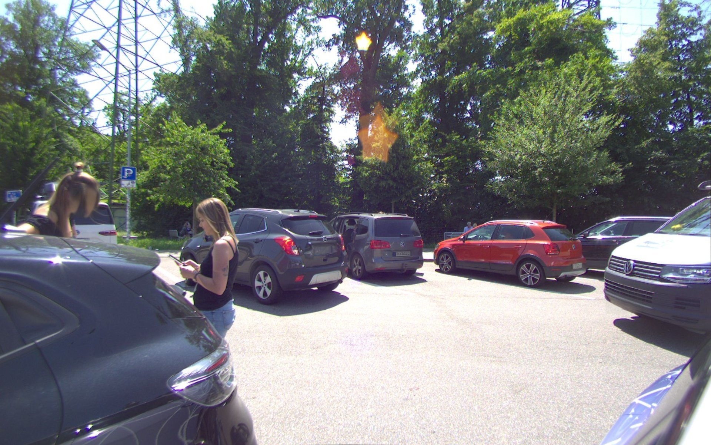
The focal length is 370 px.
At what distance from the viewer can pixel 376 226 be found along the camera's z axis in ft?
29.2

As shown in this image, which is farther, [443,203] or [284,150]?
[284,150]

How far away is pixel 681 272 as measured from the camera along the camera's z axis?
14.4 feet

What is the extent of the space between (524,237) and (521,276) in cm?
87

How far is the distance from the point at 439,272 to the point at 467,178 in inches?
653

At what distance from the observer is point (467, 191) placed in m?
24.5

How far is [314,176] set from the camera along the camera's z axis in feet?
92.2

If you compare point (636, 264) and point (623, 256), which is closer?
point (636, 264)

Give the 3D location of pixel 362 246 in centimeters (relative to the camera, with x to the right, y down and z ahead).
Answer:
(29, 68, 907)

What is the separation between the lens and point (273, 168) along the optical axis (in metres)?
28.0

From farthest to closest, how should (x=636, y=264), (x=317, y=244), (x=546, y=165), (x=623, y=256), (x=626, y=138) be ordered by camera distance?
(x=626, y=138) → (x=546, y=165) → (x=317, y=244) → (x=623, y=256) → (x=636, y=264)

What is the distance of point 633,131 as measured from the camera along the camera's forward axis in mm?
20564

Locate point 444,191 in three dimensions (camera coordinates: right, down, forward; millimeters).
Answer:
(6189, -1695, 24285)

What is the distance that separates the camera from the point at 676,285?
172 inches

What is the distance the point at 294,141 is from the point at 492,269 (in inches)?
847

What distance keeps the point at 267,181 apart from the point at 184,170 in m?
8.77

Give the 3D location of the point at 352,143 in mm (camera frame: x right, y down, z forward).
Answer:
(131, -6061, 31010)

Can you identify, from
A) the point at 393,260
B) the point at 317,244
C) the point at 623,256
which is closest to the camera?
the point at 623,256

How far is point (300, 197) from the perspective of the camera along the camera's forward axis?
27691mm

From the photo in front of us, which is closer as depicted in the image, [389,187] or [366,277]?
[366,277]

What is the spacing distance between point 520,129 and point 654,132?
10.2 metres

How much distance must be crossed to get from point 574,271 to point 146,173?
3160cm

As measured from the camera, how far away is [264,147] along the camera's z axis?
26.9m
